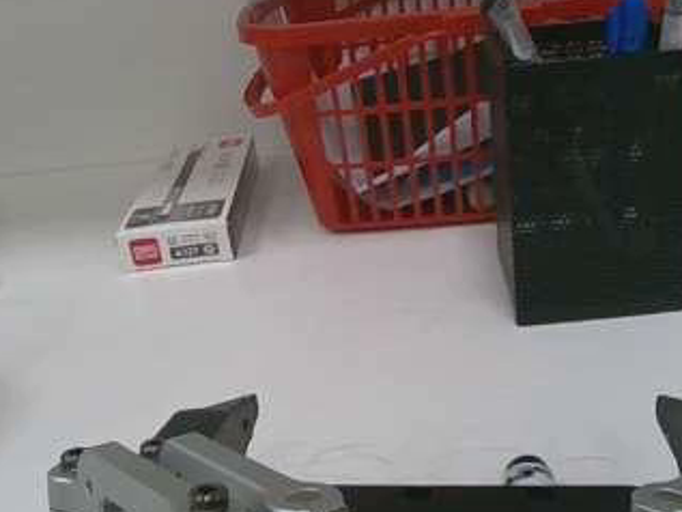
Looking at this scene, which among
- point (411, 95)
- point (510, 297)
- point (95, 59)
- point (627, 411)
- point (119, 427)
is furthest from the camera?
point (95, 59)

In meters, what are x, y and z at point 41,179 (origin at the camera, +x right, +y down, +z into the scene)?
(-0.210, -0.055, 0.615)

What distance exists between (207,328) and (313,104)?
0.118 meters

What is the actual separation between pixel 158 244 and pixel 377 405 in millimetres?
179

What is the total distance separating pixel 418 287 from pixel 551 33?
0.428 feet

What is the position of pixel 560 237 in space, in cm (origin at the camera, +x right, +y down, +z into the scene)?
(8.7, -0.7, 32.9)

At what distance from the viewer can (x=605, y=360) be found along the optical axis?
0.318 metres

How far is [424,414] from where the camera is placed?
12.02 inches

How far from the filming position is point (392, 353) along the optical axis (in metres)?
0.345

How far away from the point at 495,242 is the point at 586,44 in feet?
0.358

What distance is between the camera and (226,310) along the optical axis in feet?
1.308

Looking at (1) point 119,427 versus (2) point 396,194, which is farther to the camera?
(2) point 396,194

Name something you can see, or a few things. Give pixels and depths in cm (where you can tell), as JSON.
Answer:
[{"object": "black mesh pen holder", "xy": [599, 181]}, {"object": "red basket", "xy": [450, 93], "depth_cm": 40.1}]

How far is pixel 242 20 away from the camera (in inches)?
16.65

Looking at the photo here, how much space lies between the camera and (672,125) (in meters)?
0.307

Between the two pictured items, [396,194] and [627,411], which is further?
[396,194]

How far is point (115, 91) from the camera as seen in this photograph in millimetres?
601

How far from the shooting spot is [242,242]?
0.466 metres
